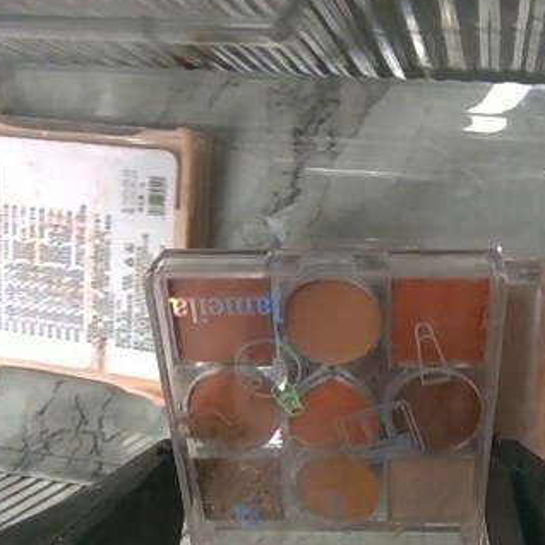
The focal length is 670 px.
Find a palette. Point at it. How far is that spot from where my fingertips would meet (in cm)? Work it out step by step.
Where the fingertips would meet: pixel (343, 451), depth ≈ 14.9 cm
Palette: pixel (333, 376), depth ≈ 13.8 cm
Ahead = object depth − fingertip depth = 13.8 − 14.9 = -1.1 cm
Right of the fingertips ≈ -0.2 cm
Down from the fingertips ≈ -1.7 cm
Straight-line distance = √(ahead² + right² + down²) = √((-1.1)² + (-0.2)² + (-1.7)²) = 2.0 cm
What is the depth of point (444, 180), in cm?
17.1
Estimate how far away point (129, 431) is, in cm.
19.9
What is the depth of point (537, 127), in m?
0.17
